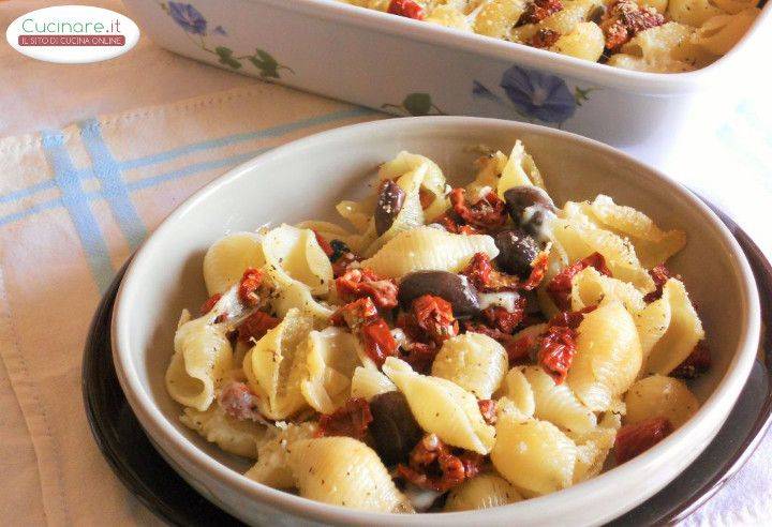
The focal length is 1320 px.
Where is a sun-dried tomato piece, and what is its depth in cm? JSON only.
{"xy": [439, 465], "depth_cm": 33.9}
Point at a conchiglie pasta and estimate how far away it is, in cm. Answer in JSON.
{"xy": [428, 252], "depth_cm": 38.8}
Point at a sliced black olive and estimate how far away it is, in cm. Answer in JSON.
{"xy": [441, 289], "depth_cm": 37.4}
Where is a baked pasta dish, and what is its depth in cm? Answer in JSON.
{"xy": [441, 343], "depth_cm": 36.9}
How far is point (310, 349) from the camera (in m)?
0.371
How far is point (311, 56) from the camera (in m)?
0.497
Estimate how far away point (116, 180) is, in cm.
49.4
